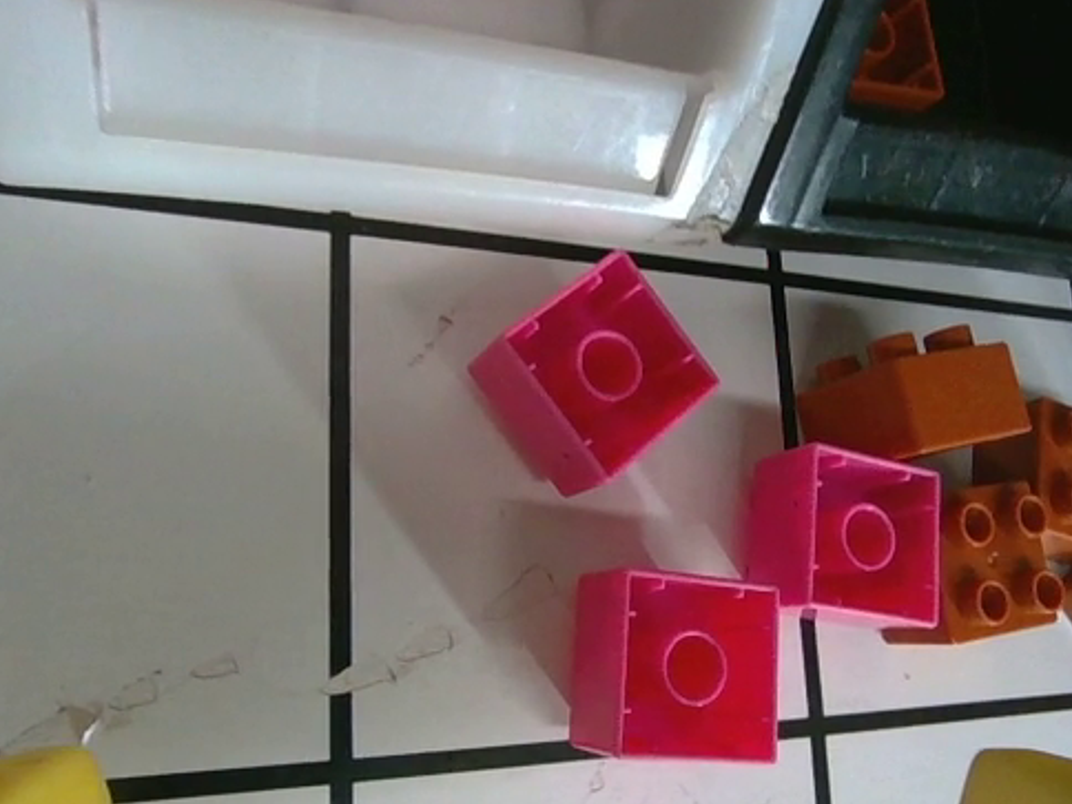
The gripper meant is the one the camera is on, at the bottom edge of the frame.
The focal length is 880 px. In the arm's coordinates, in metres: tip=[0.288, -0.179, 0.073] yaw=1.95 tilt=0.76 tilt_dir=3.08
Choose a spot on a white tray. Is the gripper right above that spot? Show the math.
White tray: pixel (368, 89)
Going straight down, the gripper lands at: (386, 740)
Offset right in the picture ≈ -0.016 m
Offset up in the picture ≈ 0.097 m
Picture right, in the arm's axes = (cos(yaw), sin(yaw)) = (cos(1.95), sin(1.95)) = (-0.370, 0.929)
Picture up, in the arm's axes = (-sin(yaw), cos(yaw)) = (-0.929, -0.370)
Move = offset right * picture right + offset up * picture up = -0.016 * (-0.370, 0.929) + 0.097 * (-0.929, -0.370) = (-0.084, -0.051) m
New position = tip + move = (0.288, -0.179) + (-0.084, -0.051) = (0.204, -0.230) m
Distance to move = sqrt((-0.084)^2 + (-0.051)^2) = 0.098 m
Lined up (within 0.02 m)? 0.098 >= 0.02, so no
